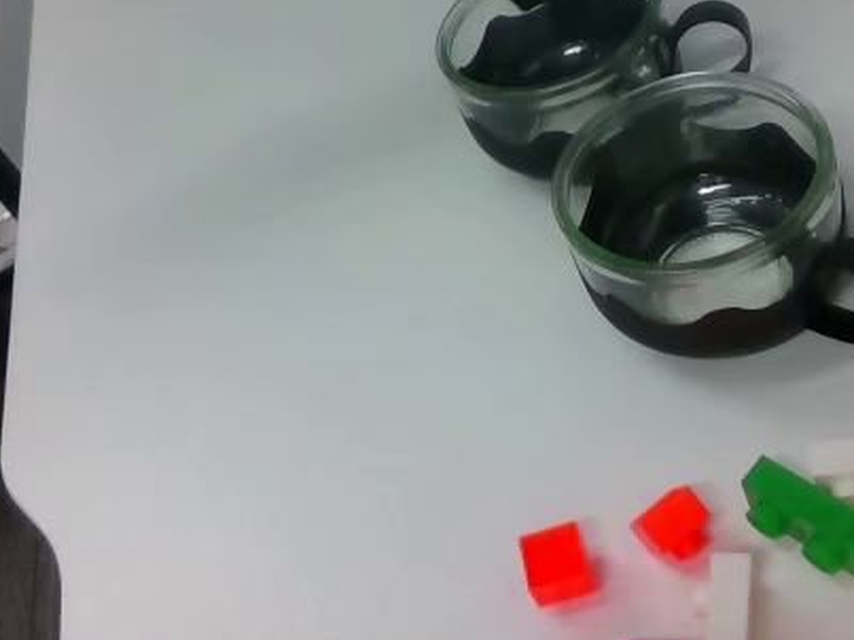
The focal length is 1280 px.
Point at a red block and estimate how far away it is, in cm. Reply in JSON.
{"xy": [558, 562], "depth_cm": 31.9}
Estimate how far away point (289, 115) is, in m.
0.504
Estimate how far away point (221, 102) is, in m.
0.526
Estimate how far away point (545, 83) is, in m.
0.414
